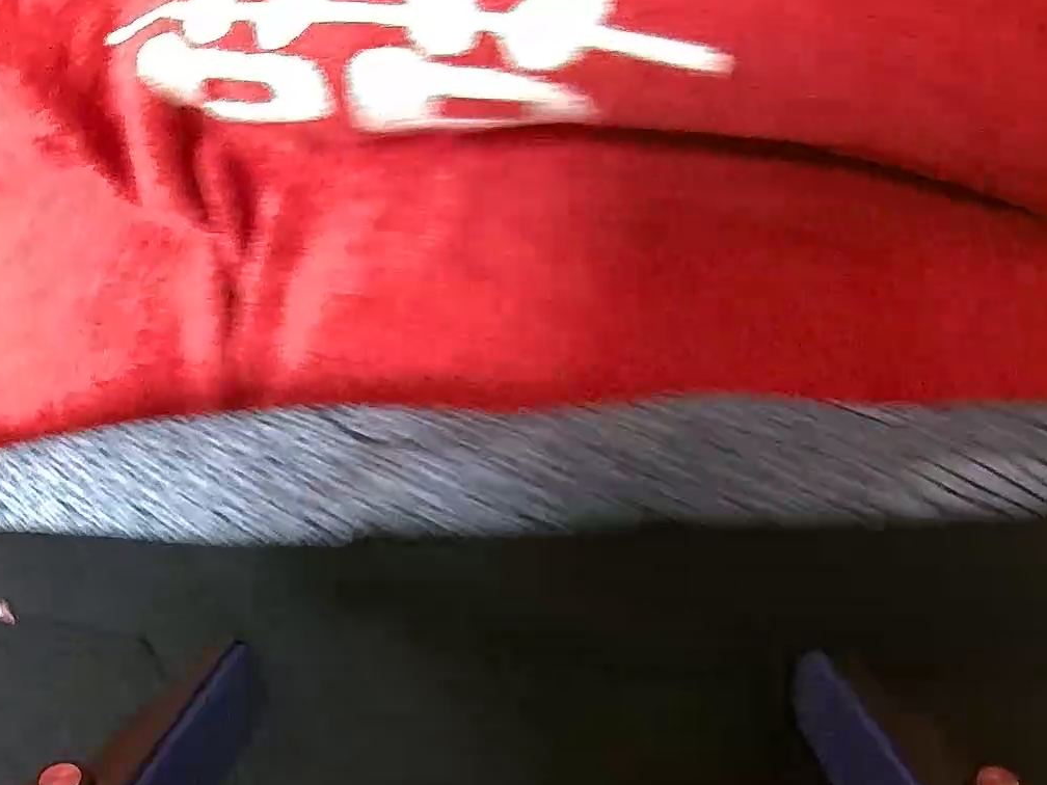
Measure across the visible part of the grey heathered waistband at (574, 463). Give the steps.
Physical size: about 2.6 cm
Endpoints: (572, 408), (577, 530)
Apparent size = sqrt((577 - 572)^2 + (530 - 408)^2) = 122 px
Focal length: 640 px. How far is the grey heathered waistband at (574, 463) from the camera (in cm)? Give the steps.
Distance = focal length * physical size / apparent size = 640 * 2.6 / 122 = 13.6 cm
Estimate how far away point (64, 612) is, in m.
0.139
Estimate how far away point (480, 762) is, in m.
0.117
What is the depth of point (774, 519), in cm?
12.5
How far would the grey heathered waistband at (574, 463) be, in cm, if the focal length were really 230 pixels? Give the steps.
Distance = focal length * physical size / apparent size = 230 * 2.6 / 122 = 4.9 cm
